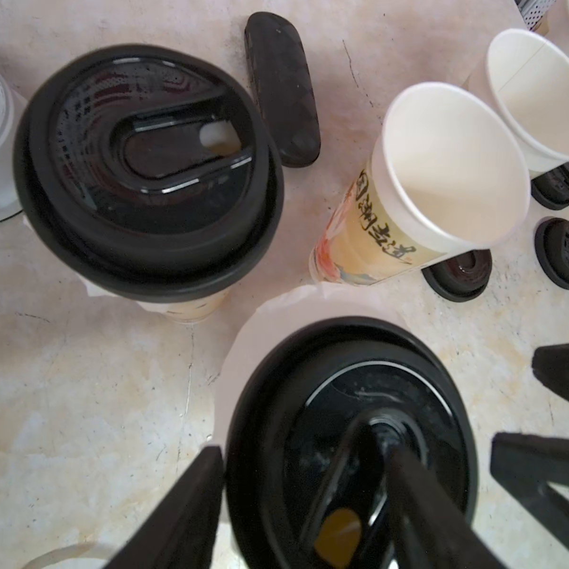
<question>Does the TCP fall short of the black lid at (565, 245) after 400 millimetres along its heading? Answer yes or no.</question>
<answer>No</answer>
<question>How close are the fingertips to the cup at (524, 78), distance-wise?</question>
<answer>About 274 millimetres</answer>
<question>Lateral shift needed to align the end effector with the black lid at (565, 245)?</question>
<answer>323 millimetres to the right</answer>
